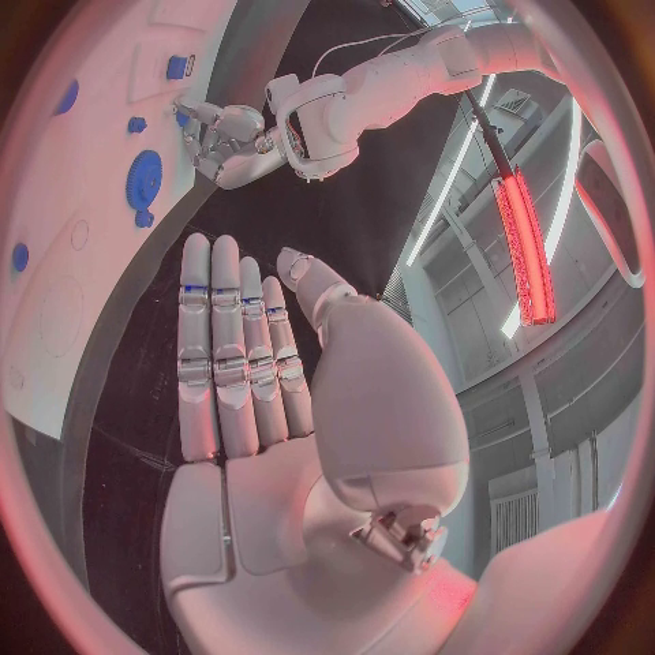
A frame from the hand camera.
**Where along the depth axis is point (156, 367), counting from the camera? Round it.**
The depth is 40 centimetres.

